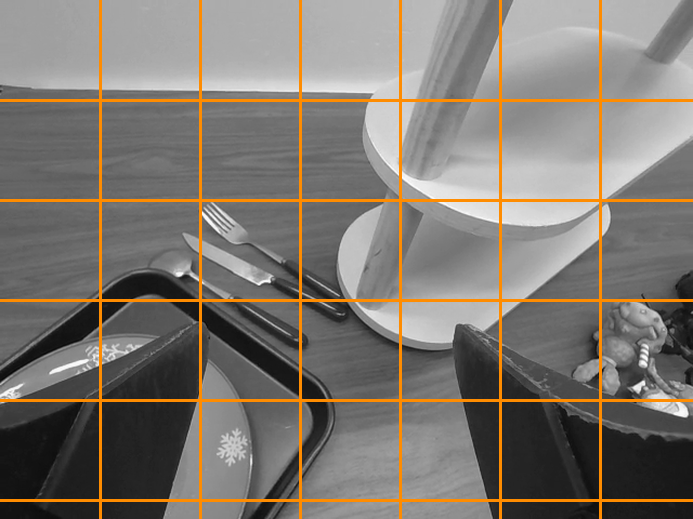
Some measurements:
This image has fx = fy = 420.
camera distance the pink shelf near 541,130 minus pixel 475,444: 19.7 centimeters
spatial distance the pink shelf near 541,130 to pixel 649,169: 8.6 centimeters
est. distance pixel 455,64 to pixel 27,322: 40.5 centimeters
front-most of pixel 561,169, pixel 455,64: pixel 455,64
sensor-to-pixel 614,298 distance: 48.7 centimeters
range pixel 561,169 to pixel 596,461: 27.2 centimeters
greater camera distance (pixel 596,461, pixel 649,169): pixel 649,169
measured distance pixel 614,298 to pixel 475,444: 45.0 centimeters
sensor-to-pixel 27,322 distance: 37.0 centimeters
